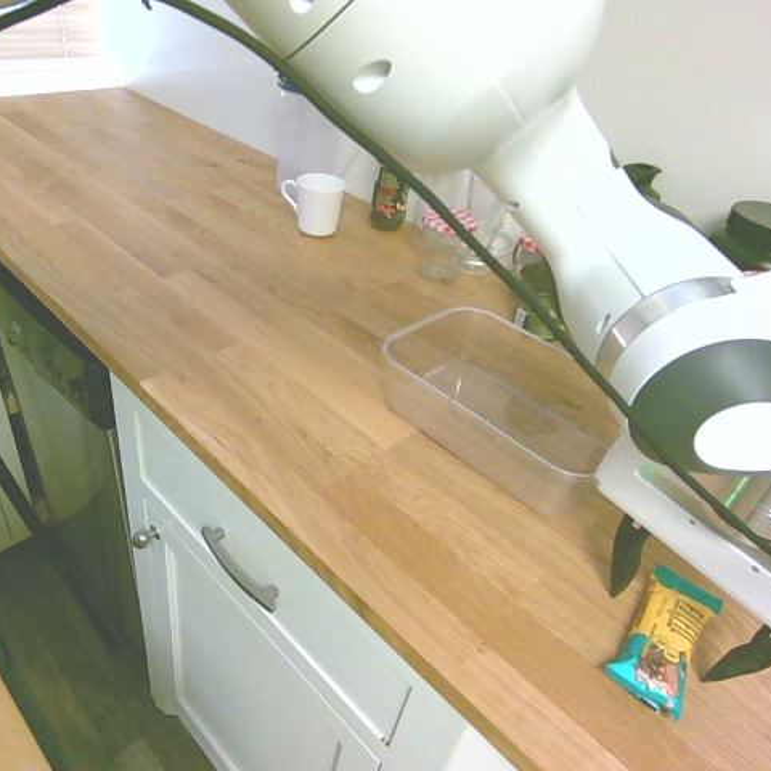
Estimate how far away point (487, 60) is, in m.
0.191
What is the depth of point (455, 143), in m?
0.218
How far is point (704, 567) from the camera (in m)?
0.434
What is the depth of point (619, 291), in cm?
34.3
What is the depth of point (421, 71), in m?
0.194
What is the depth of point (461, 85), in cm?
19.7
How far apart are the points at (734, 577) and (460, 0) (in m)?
0.412
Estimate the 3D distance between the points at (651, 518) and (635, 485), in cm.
2.5
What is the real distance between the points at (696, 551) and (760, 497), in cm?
9.3
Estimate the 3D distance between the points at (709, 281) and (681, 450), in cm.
8.7
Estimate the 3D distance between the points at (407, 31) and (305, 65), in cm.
4.1
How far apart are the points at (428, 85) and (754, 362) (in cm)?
19.8
